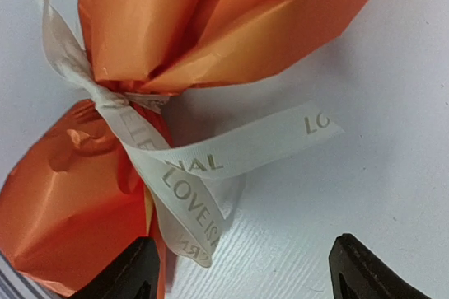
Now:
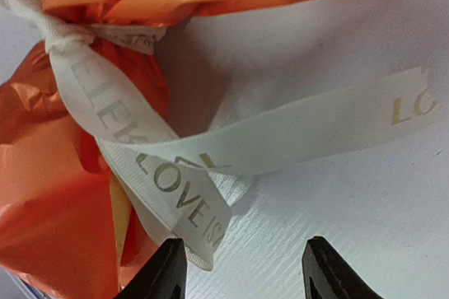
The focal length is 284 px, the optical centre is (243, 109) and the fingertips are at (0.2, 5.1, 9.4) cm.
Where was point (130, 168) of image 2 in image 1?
[158, 182]
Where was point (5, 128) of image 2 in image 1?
[60, 160]
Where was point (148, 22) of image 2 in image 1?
[162, 92]
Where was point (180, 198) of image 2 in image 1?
[191, 204]
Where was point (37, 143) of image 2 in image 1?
[85, 171]
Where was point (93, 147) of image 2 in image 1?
[127, 176]
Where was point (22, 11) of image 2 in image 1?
[77, 79]
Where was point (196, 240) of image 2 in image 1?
[200, 237]
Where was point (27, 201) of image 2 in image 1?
[70, 216]
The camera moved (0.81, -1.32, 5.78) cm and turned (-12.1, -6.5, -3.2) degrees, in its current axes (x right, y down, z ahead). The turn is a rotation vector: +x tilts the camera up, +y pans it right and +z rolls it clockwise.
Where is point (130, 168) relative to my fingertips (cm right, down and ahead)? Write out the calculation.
Same point in image 1: (158, 182)
Lens distortion: large, but it mostly cancels out here
With the camera's turn undone = (158, 182) rotated by (12.1, 6.5, 3.2) degrees = (192, 116)
Disparity in x = 192 - 130 = 62 px
Pixels from centre = 192 - 243 = -51 px
Depth = (focal length * move right - pixels from centre * move ahead) / disparity = (284 * 0.81 - (-51) * 5.78) / 62 = (230.04 - (-294.78)) / 62 = 524.82 / 62 = 8.5 cm
Right of the camera ≈ -3.6 cm
Down from the camera ≈ 1.9 cm
From the fingertips = (right, down, depth) - fingertips = (-3.6, 1.9, 8.5) - (0.2, 5.1, 9.4) = (-3.8, -3.2, -0.9) cm
Would closing now pinch that exact spot? no
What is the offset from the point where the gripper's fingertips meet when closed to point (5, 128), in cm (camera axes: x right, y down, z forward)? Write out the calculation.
Same point in image 1: (60, 160)
Lens distortion: too large to triangulate
Depth by eye ≈ 8.1 cm
Right of the camera ≈ -9.0 cm
Down from the camera ≈ 0.7 cm
From the fingertips = (right, down, depth) - fingertips = (-9.0, 0.7, 8.1) - (0.2, 5.1, 9.4) = (-9.2, -4.4, -1.3) cm
Would closing now pinch that exact spot? no
